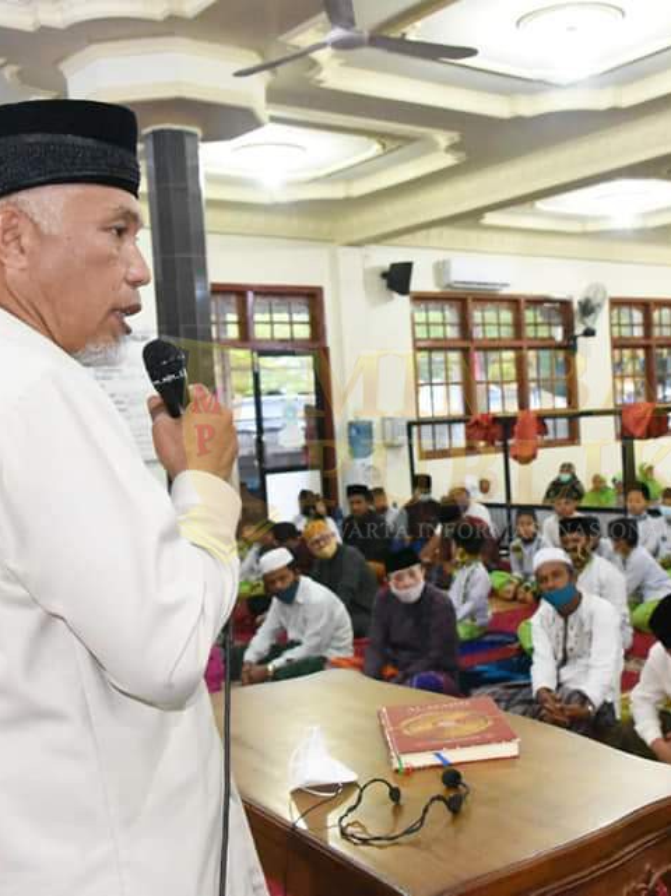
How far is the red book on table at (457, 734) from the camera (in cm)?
222.5
